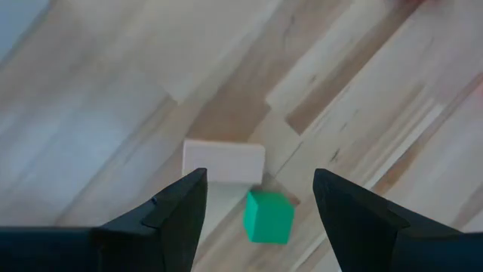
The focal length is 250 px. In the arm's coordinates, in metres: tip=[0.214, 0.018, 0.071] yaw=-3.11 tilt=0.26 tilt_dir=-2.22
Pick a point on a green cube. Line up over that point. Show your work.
Green cube: at (270, 211)
Going straight down, the gripper lands at: (239, 148)
Error right in the picture: about 0.021 m
Error up in the picture: about -0.045 m
Picture right, in the arm's axes = (cos(yaw), sin(yaw)) = (cos(-3.11), sin(-3.11)) = (-1.000, -0.032)
Picture up, in the arm's axes = (-sin(yaw), cos(yaw)) = (0.032, -1.000)
Move = error right * picture right + error up * picture up = 0.021 * (-1.000, -0.032) + (-0.045) * (0.032, -1.000) = (-0.022, 0.044) m
Goal = tip + move = (0.214, 0.018) + (-0.022, 0.044) = (0.192, 0.062) m
Length of the move = sqrt((-0.022)^2 + 0.044^2) = 0.049 m
Already lined up (within 0.02 m)? 0.049 >= 0.02, so no
